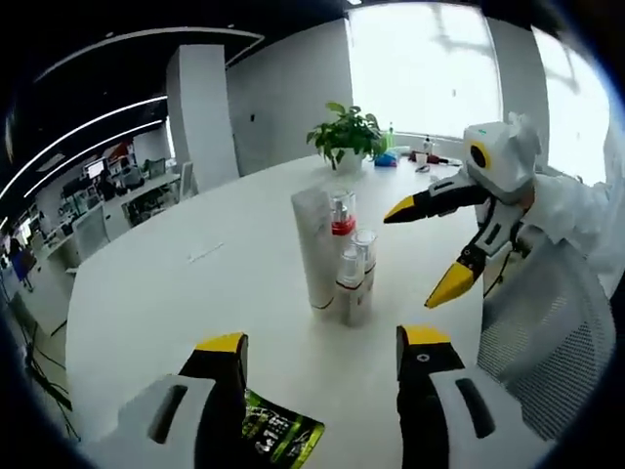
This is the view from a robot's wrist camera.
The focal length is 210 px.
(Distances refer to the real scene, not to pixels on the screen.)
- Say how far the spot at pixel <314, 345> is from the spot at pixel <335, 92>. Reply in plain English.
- They're about 276.0 cm apart.
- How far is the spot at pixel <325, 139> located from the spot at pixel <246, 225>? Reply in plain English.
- I'd say 62.6 cm.
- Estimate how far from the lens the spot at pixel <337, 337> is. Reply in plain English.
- 25.4 cm.
